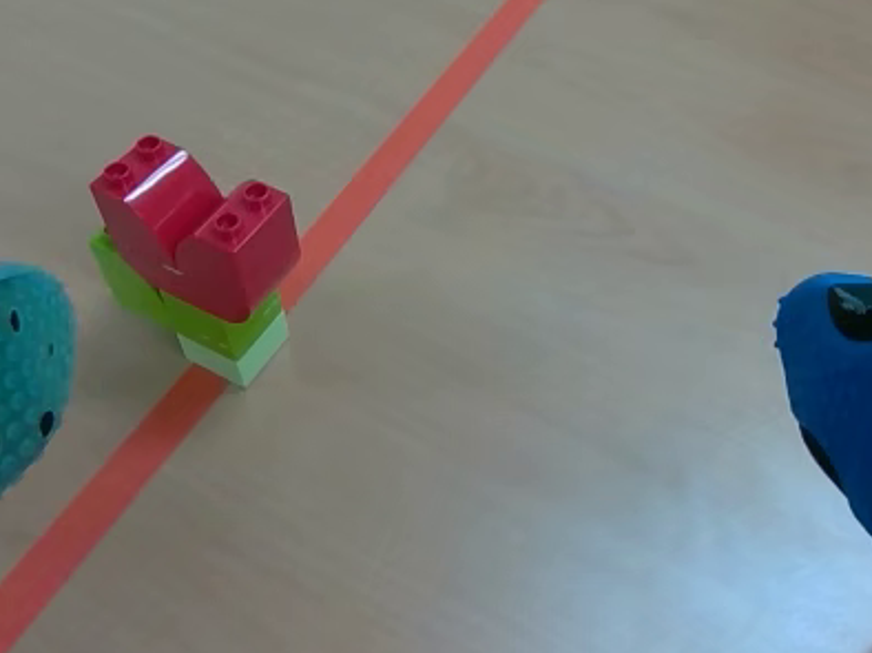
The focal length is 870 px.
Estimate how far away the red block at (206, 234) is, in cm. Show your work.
Actual size ≈ 7.3 cm
Edges: (95, 182), (287, 272)
Size in pixels = √((287 − 95)² + (272 − 182)²) = 212 px
Distance = focal length × actual size / size in pixels = 870 × 7.3 / 212 = 30.0 cm
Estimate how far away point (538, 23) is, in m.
0.533
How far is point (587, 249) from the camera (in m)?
0.424
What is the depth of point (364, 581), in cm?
31.8
